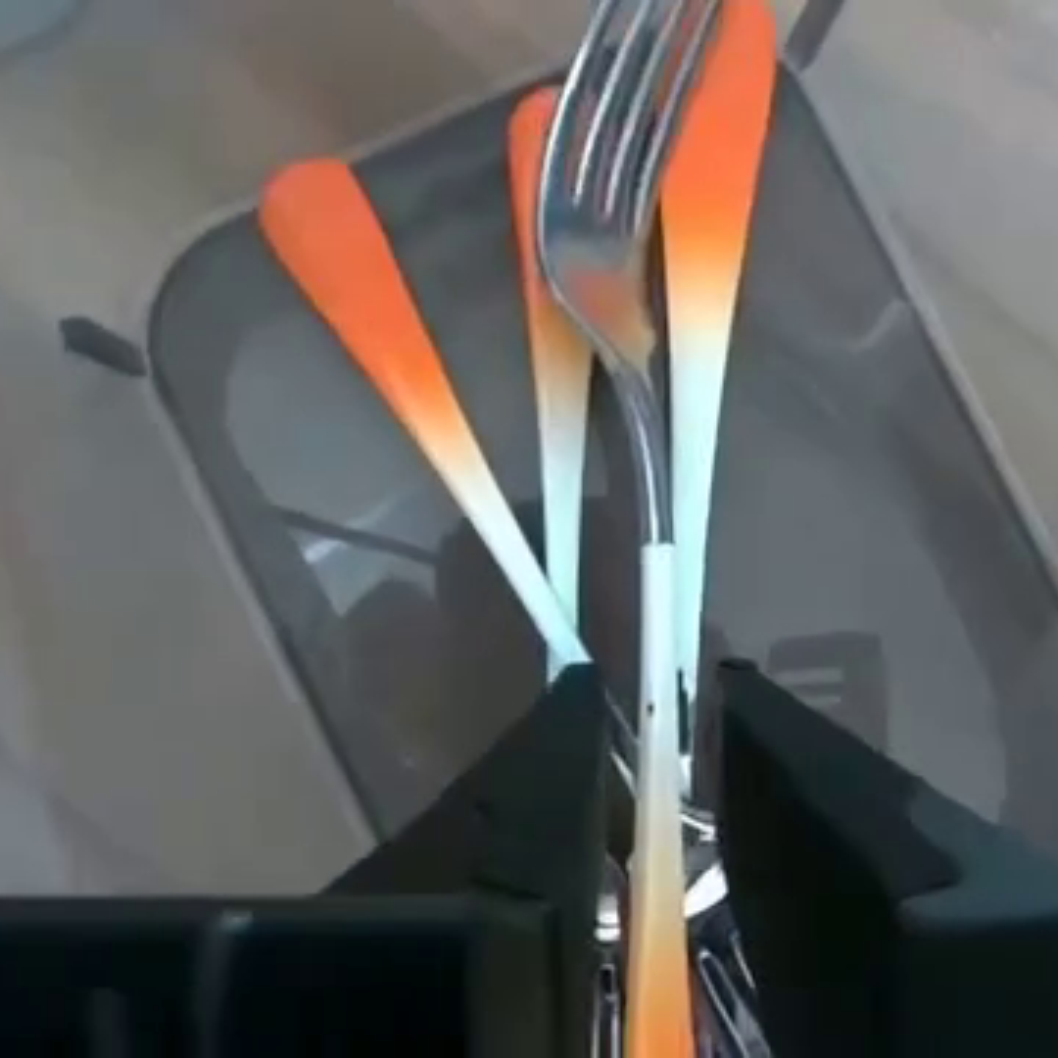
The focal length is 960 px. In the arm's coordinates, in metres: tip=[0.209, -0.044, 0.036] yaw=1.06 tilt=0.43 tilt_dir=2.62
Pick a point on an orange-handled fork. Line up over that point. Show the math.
Orange-handled fork: pixel (636, 401)
Going straight down, the gripper lands at: (639, 668)
Error right in the image ≈ -0.002 m
Error up in the image ≈ 0.042 m
Image right, in the arm's axes = (cos(yaw), sin(yaw)) = (cos(1.06), sin(1.06)) = (0.489, 0.872)
Image up, in the arm's axes = (-sin(yaw), cos(yaw)) = (-0.872, 0.489)
Move = error right × image right + error up × image up = -0.002 × (0.489, 0.872) + 0.042 × (-0.872, 0.489) = (-0.038, 0.019) m
New position = tip + move = (0.209, -0.044) + (-0.038, 0.019) = (0.171, -0.025) m
Distance to move = √((-0.038)² + 0.019²) = 0.042 m
Already lined up (within 0.02 m)? 0.042 ≥ 0.02, so no
